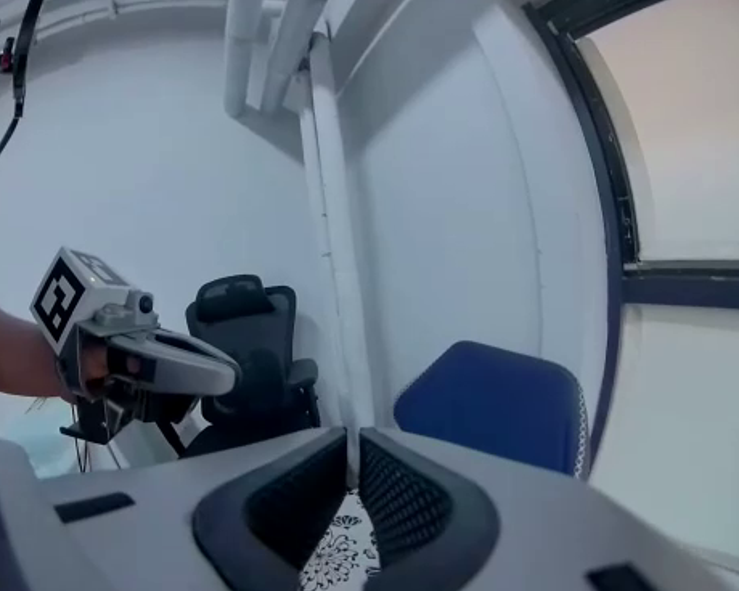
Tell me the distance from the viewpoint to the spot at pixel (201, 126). Around 999 millimetres.
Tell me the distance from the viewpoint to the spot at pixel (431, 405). Around 505 millimetres.
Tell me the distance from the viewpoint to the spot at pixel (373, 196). Around 1000 millimetres.
